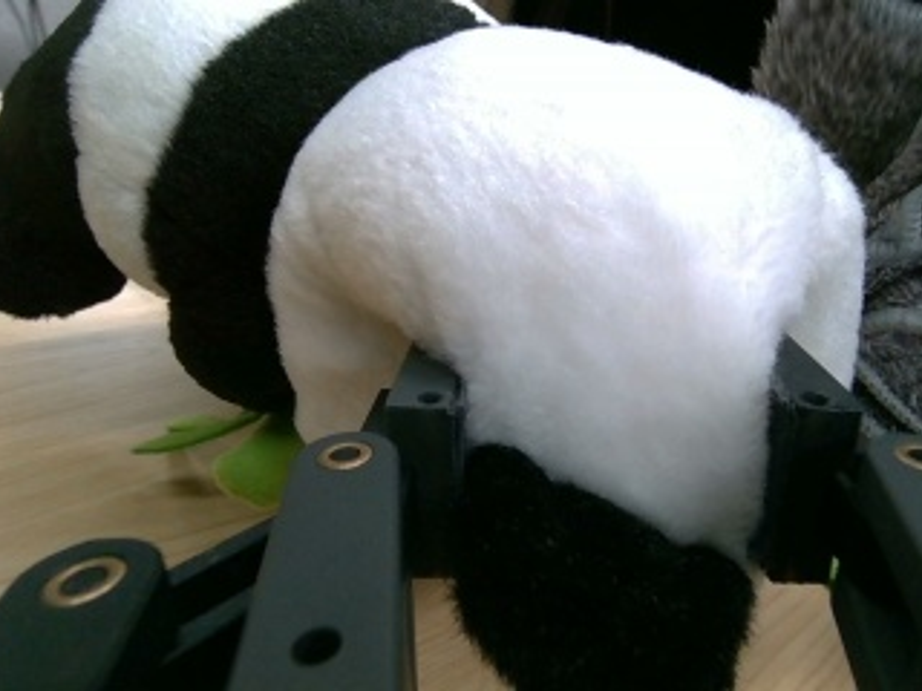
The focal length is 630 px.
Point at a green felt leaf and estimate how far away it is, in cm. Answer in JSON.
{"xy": [252, 467], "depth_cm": 17.3}
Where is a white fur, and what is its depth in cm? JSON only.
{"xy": [566, 214], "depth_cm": 7.8}
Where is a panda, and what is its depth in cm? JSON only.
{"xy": [378, 177], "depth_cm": 8.2}
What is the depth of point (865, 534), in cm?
7.1
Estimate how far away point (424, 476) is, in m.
0.078
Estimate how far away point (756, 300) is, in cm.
8.0
